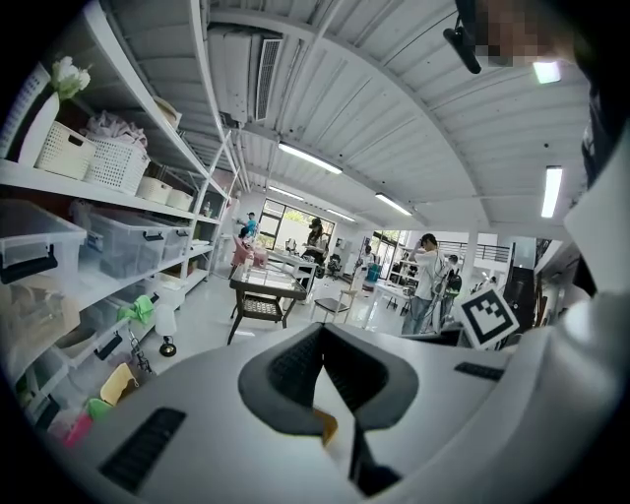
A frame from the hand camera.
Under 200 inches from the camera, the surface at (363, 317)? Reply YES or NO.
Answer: YES
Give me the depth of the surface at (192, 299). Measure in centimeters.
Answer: 143.7 centimeters
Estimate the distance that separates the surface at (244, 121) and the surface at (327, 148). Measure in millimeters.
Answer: 1485 millimeters
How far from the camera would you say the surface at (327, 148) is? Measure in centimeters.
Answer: 244.0 centimeters
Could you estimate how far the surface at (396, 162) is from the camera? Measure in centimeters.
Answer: 223.7 centimeters
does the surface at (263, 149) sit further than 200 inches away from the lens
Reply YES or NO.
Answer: NO
